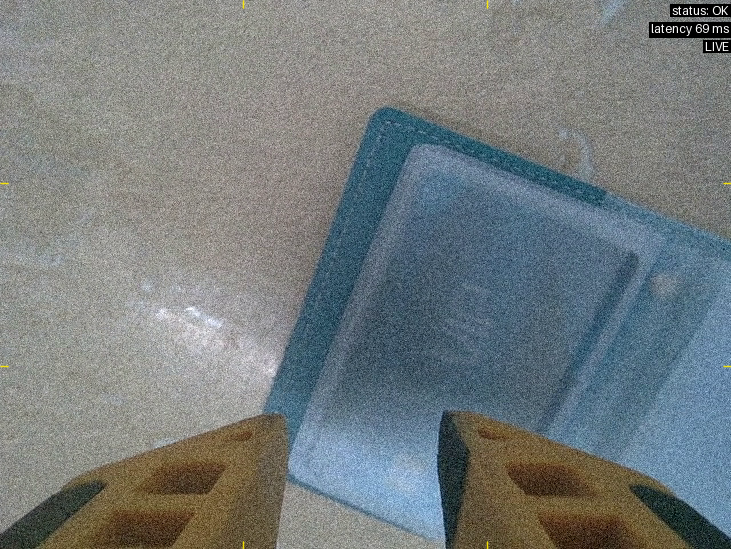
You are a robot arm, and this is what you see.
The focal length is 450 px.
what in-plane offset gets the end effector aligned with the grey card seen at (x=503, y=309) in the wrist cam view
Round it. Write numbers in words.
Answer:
Right: three centimetres, up: two centimetres
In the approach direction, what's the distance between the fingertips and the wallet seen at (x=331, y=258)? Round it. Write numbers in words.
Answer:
Four centimetres
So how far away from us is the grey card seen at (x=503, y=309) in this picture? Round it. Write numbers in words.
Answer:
Eleven centimetres
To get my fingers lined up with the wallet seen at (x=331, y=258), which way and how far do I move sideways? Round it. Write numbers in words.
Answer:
Left: one centimetre
